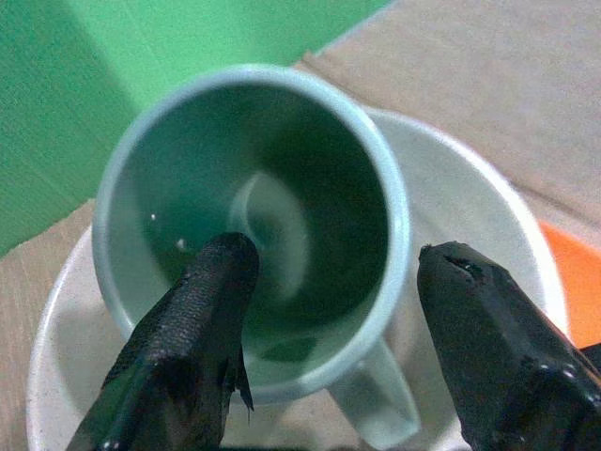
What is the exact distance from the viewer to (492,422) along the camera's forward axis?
66 millimetres

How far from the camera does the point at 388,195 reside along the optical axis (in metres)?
0.09

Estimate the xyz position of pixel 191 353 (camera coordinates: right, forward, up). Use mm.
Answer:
(-18, 61, -20)

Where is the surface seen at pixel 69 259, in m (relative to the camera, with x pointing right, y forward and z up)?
(-0.094, 0.153, -0.013)

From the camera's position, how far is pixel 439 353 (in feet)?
0.29

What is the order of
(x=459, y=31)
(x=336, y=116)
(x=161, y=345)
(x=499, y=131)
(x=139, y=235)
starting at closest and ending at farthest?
(x=161, y=345)
(x=336, y=116)
(x=139, y=235)
(x=499, y=131)
(x=459, y=31)

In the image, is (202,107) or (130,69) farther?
(130,69)

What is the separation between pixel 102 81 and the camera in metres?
0.21

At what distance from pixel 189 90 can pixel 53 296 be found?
103 millimetres

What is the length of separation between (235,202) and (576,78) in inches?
9.88

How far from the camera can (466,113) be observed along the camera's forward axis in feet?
0.83

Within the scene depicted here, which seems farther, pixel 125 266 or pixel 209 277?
pixel 125 266

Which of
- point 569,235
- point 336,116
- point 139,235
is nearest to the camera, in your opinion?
point 336,116

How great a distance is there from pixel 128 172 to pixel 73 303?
0.255 ft

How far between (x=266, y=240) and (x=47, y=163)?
159 mm

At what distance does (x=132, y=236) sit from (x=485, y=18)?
32.5 centimetres

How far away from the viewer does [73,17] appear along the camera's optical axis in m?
0.19

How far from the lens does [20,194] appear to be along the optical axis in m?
0.22

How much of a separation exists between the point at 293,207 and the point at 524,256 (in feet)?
0.26

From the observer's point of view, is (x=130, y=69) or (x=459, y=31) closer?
(x=130, y=69)

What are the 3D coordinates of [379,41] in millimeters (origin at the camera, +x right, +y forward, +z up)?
(63, 310, 151)

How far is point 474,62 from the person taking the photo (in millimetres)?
279

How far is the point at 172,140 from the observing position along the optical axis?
10.6cm
